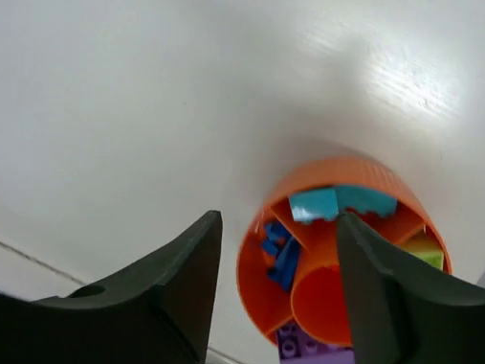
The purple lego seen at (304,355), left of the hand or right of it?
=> Right.
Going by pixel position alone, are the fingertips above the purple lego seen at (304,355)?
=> Yes.
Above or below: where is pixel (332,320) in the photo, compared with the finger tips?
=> Below.
